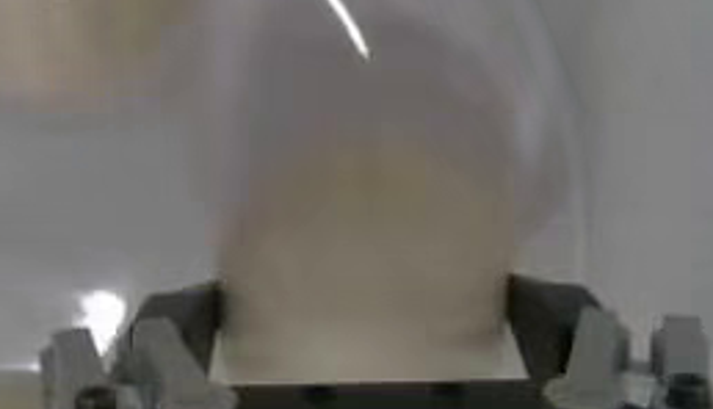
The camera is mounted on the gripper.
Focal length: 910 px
- Between the point at <482, 388> and the point at <280, 78>, which is at greater depth?
- the point at <280, 78>
- Tell me how far into the scene the point at <620, 205> sits, measured from the camera. Use inches.
- ~10.7 inches
- Give me the range from the camera to the point at <391, 208>. Use inches.
- ~9.3 inches
- What's the difference between how far the point at <421, 283> is and how far the point at <584, 377> is from the camera (inches)?
- ~2.6 inches
- Camera-to-point at <404, 6> range (inches)?
- ~9.6 inches
- How far is the point at <280, 78> to the point at <620, 205> (inches)?
- ~4.2 inches
